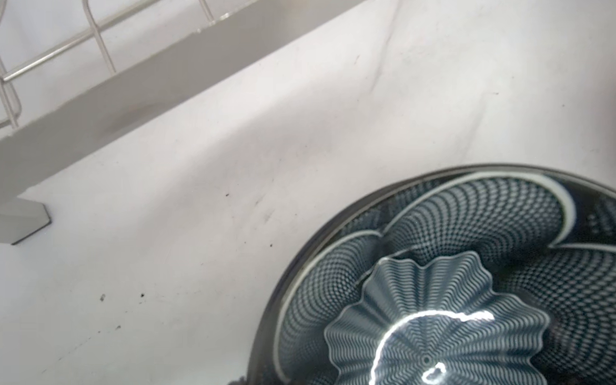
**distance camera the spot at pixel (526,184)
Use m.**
about 0.095 m

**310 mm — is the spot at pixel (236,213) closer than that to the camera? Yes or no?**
yes

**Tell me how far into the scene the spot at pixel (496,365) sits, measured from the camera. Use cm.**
about 12.9 cm

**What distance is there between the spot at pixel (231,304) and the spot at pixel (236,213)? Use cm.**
about 3.7 cm

